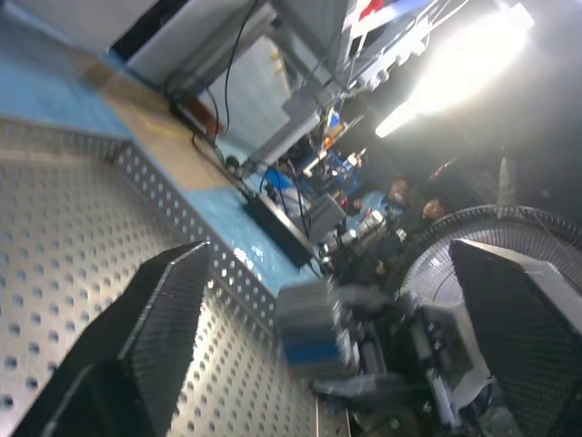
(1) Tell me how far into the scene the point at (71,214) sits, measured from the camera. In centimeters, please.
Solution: 29.8 centimeters
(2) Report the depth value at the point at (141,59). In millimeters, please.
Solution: 863 millimeters
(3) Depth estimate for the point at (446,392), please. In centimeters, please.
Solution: 18.7 centimeters
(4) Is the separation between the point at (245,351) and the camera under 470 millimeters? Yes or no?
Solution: yes
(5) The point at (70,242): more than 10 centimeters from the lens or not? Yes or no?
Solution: yes
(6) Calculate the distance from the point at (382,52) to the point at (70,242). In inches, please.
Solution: 38.4 inches
